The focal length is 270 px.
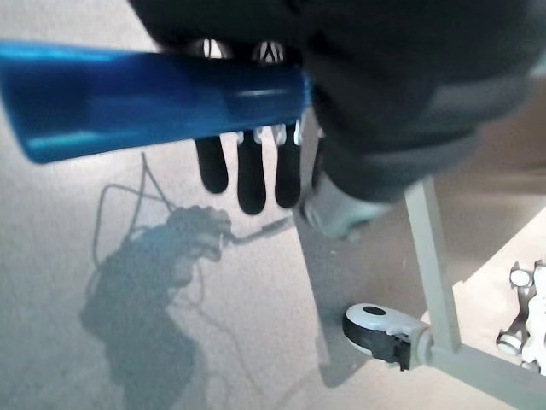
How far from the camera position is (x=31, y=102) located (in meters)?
0.06

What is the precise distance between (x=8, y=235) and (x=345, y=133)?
1.291ft

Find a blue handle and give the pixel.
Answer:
(154, 97)

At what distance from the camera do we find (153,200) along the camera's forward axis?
0.38 m

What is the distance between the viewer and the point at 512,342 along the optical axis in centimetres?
90.2

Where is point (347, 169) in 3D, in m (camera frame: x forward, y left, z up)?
(0.092, -0.023, 0.017)

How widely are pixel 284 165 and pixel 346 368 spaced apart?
0.55 meters

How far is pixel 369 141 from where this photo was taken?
0.07m

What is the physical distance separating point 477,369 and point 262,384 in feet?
1.06

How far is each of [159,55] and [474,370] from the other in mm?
493

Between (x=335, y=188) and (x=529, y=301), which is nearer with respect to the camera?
(x=335, y=188)

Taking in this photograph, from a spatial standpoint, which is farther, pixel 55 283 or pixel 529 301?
pixel 529 301

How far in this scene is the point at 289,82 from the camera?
10.3 centimetres

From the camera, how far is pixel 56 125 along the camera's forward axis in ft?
0.22

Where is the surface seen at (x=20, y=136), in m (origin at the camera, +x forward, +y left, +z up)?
(0.064, 0.062, 0.020)

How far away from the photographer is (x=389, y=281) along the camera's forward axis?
62.3cm

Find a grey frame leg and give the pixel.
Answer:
[431,257]

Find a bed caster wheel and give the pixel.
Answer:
[384, 328]

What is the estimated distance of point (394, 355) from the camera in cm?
42.3
